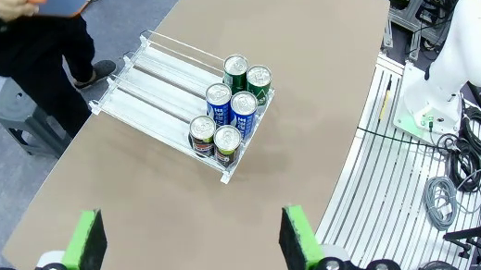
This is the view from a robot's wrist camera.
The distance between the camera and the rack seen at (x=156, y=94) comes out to eighty-two centimetres.
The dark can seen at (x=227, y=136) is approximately five centimetres in width.
